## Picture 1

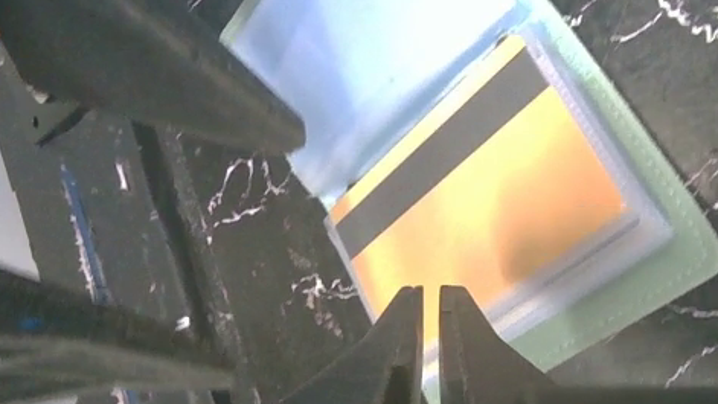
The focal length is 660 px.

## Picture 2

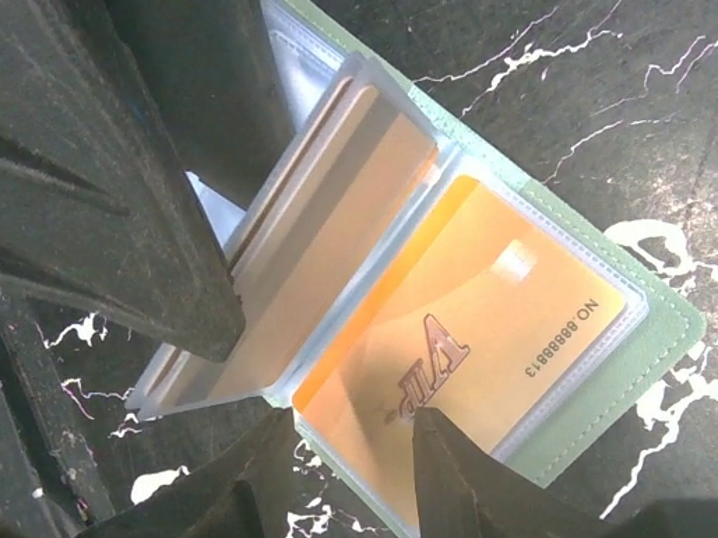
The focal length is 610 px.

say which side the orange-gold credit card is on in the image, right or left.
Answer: Right.
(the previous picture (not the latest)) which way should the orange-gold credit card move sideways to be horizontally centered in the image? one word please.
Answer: Left.
